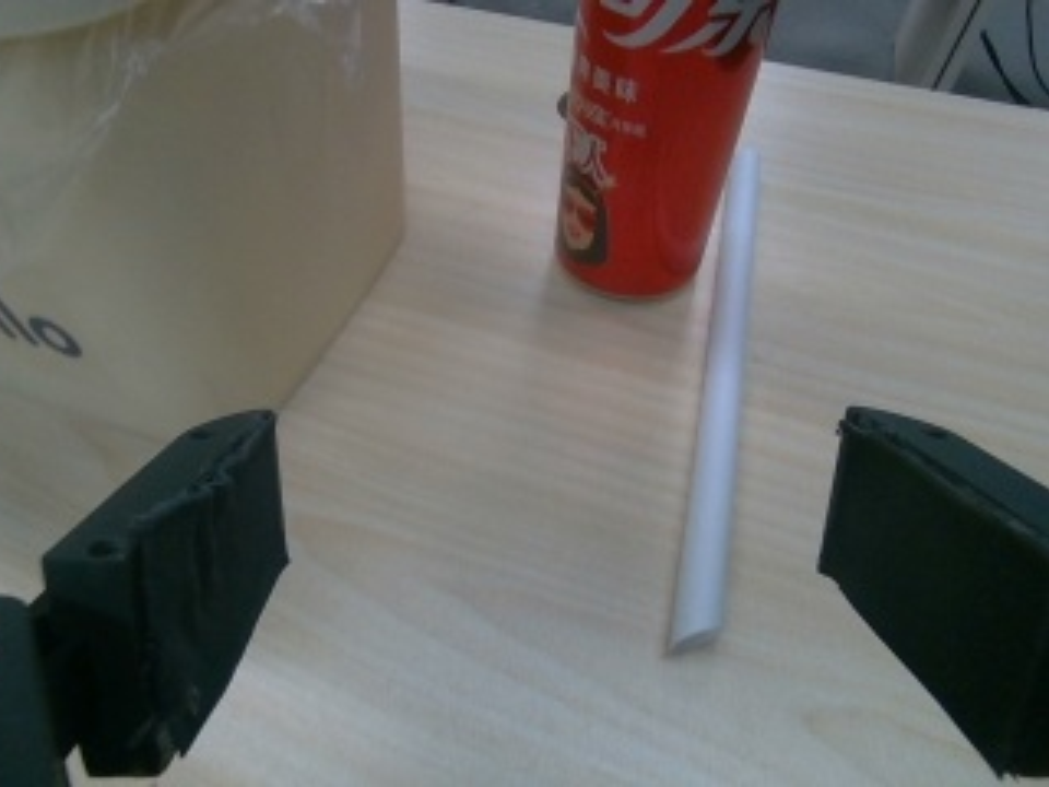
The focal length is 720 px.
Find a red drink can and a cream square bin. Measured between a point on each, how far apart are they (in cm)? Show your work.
Red drink can: at (670, 54), depth ≈ 19.5 cm
Cream square bin: at (168, 319), depth ≈ 18.3 cm
Offset across the image ≈ 15.2 cm
Depth offset = 19.5 - 18.3 = 1.2 cm
Distance = √(offset across the image² + depth offset²) = √(15.2² + 1.2²) = 15.2 cm
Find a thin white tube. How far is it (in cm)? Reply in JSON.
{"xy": [699, 598], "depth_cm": 18.8}
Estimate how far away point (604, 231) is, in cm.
24.7
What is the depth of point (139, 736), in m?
0.066
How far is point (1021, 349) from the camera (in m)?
0.256
